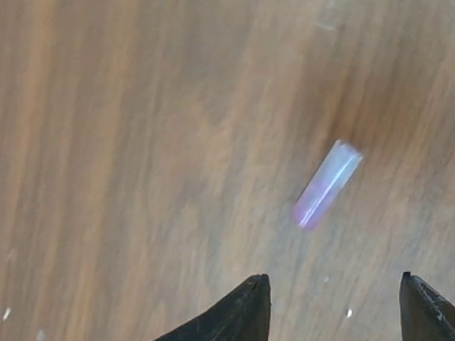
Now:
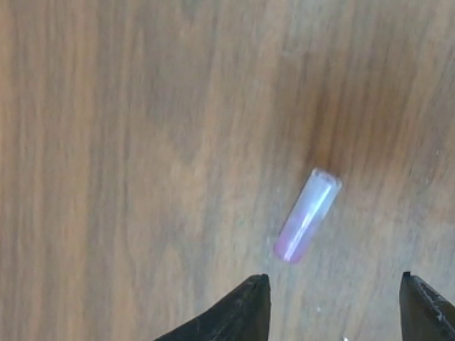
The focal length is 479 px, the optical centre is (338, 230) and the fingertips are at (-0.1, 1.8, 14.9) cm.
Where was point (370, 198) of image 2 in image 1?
[388, 174]
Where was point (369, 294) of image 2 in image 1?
[377, 267]
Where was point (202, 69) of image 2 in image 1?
[239, 33]
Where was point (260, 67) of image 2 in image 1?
[295, 35]
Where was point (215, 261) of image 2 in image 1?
[231, 223]
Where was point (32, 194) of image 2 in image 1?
[59, 142]
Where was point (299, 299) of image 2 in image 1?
[309, 266]
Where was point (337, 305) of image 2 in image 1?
[345, 276]
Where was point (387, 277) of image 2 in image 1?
[396, 252]
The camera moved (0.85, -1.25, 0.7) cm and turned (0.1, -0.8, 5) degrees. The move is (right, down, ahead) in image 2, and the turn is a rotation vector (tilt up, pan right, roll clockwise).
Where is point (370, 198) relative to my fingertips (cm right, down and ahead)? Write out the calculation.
Same point in image 1: (388, 174)
Lens distortion: small
Corrected for the turn = (388, 174) rotated by (-0.1, 0.8, -5) degrees = (390, 170)
Shift in y = 170 - 198 = -28 px
Pixels from centre = 170 - 230 = -60 px
Depth = (focal length * move down - pixels from centre * move ahead) / shift = (479 * (-1.25) - (-60) * 0.7) / (-28) = (-598.75 - (-42)) / (-28) = -556.75 / (-28) = 19.9 cm
Right of the camera = (x - centre x) * depth / focal length = (370 - 338) * 19.9 / 479 = 1.3 cm
Down from the camera = (y - centre y) * depth / focal length = (198 - 230) * 19.9 / 479 = -1.3 cm
Offset = (right, down, depth) - fingertips = (1.3, -1.3, 19.9) - (-0.1, 1.8, 14.9) = (1.4, -3.1, 5.0) cm
Would closing now pinch that exact spot? no
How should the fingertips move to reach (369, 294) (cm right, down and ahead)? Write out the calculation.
Same point in image 1: (377, 267)
Lens distortion: small
Corrected for the turn = (377, 267) rotated by (-0.1, 0.8, -5) degrees = (387, 264)
Shift in y = 264 - 294 = -30 px
Pixels from centre = 264 - 230 = 34 px
Depth = (focal length * move down - pixels from centre * move ahead) / shift = (479 * (-1.25) - 34 * 0.7) / (-30) = (-598.75 - 23.8) / (-30) = -622.55 / (-30) = 20.8 cm
Right of the camera = (x - centre x) * depth / focal length = (369 - 338) * 20.8 / 479 = 1.3 cm
Down from the camera = (y - centre y) * depth / focal length = (294 - 230) * 20.8 / 479 = 2.8 cm
Offset = (right, down, depth) - fingertips = (1.3, 2.8, 20.8) - (-0.1, 1.8, 14.9) = (1.4, 1.0, 5.9) cm
Would closing now pinch that exact spot? no
